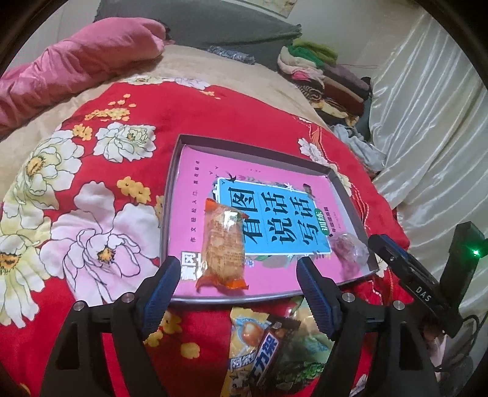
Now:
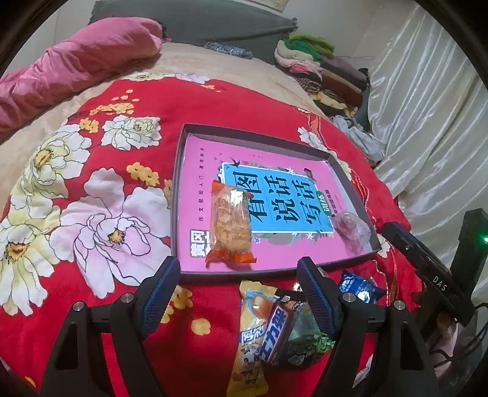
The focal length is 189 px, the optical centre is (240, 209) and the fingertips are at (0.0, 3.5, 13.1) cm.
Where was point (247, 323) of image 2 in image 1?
[237, 350]
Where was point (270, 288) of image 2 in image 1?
[262, 314]
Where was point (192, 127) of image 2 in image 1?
[188, 138]
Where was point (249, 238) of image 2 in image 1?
[242, 263]
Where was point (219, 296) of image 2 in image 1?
[208, 323]
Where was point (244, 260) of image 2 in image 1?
[235, 287]
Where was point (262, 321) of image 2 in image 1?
[252, 349]
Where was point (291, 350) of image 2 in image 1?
[280, 377]
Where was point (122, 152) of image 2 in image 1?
[113, 164]
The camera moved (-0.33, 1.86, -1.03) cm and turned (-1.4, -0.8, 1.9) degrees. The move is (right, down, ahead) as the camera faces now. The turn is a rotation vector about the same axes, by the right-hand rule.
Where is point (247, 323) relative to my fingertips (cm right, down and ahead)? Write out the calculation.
In image 1: (237, 350)
Lens distortion: too large to triangulate
Depth ≈ 14.0 cm
Right of the camera ≈ 0.6 cm
Down from the camera ≈ 9.7 cm
Offset = (right, down, depth) − fingertips = (0.6, 9.7, 14.0) − (0.0, 3.5, 13.1) = (0.6, 6.2, 0.9) cm
Would the fingertips close on that exact spot? no
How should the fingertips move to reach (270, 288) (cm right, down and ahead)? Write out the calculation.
In image 1: (262, 314)
Lens distortion: too large to triangulate
Depth ≈ 17.3 cm
Right of the camera ≈ 3.0 cm
Down from the camera ≈ 7.8 cm
Offset = (right, down, depth) − fingertips = (3.0, 7.8, 17.3) − (0.0, 3.5, 13.1) = (3.0, 4.3, 4.2) cm
Would the fingertips close on that exact spot? no
